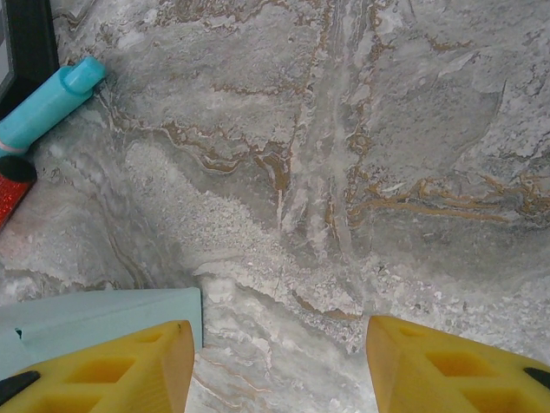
the surface at (142, 136) z-depth	27.3 centimetres
the surface at (339, 11) camera distance	17.7 centimetres
shallower of the surface at (131, 177) and the surface at (196, 333)	the surface at (196, 333)
range to the surface at (134, 41)	28.5 centimetres
the surface at (239, 32) distance from lens	21.7 centimetres
distance from camera to the surface at (264, 171)	20.1 centimetres
